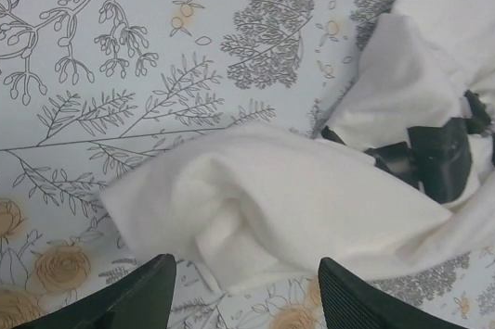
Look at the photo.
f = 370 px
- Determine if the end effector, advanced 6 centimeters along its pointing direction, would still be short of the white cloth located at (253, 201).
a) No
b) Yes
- a)
